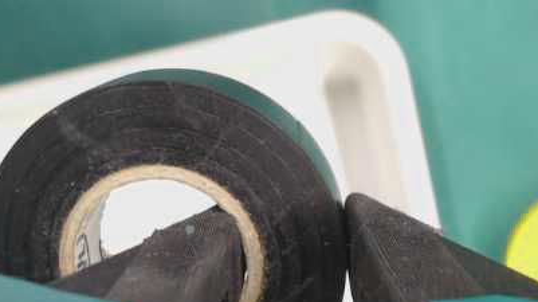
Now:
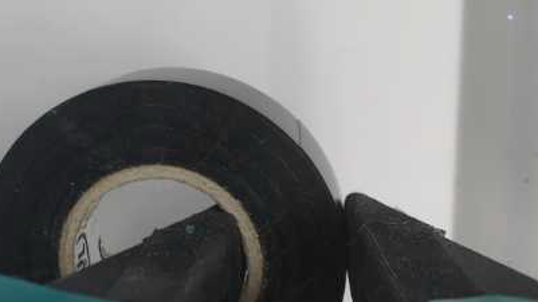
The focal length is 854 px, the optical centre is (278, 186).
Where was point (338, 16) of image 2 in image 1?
hidden
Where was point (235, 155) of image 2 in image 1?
moved
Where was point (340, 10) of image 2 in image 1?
hidden
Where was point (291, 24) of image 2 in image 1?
hidden
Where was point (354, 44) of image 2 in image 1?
hidden
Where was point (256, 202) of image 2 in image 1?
moved
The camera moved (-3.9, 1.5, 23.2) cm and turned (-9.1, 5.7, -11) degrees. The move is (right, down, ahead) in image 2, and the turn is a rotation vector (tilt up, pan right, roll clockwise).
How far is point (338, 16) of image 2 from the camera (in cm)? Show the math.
Match in image 1: hidden, so can't triangulate
Depth by eye ≈ 18.1 cm
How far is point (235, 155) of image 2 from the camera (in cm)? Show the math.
Match in image 1: it moved, so can't triangulate
Depth by eye ≈ 14.8 cm
